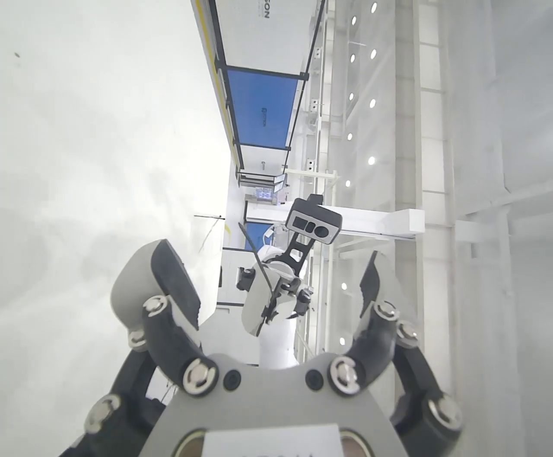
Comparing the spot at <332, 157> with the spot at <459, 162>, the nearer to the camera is the spot at <459, 162>.
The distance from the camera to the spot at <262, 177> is 4.09 m.
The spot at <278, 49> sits 1.92 m from the camera.
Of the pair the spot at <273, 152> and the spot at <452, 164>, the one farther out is the spot at <452, 164>.
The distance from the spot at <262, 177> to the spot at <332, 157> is 3.77 m.
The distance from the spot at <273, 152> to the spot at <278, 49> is 1.48 m.
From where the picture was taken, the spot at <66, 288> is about 0.15 m away.
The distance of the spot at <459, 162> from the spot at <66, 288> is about 6.51 m.
